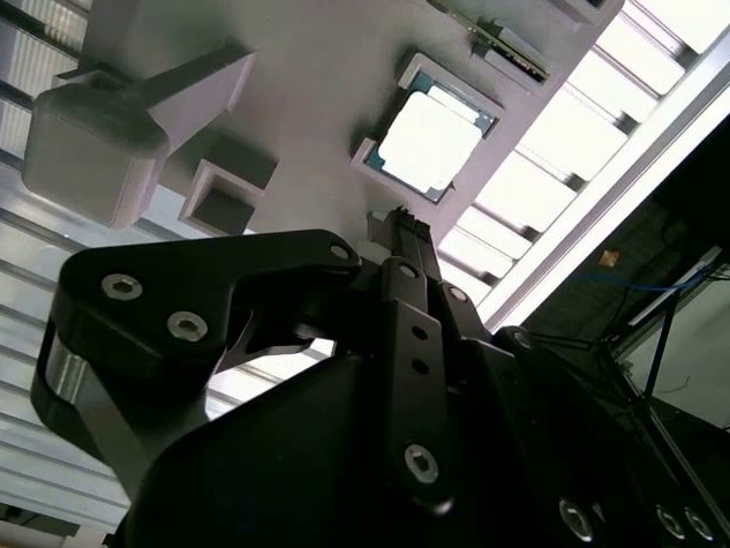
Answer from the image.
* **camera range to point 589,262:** 123.0 cm
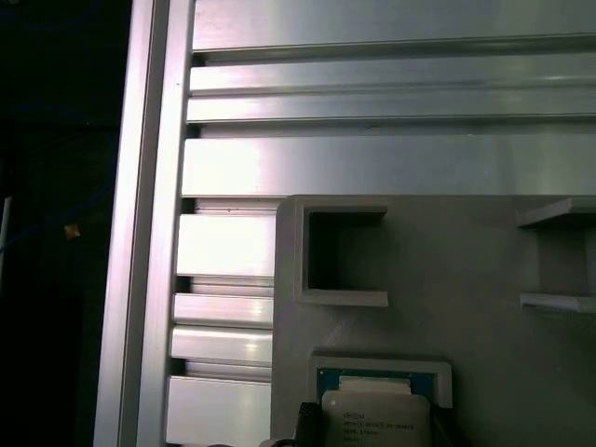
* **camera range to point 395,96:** 17.7 cm
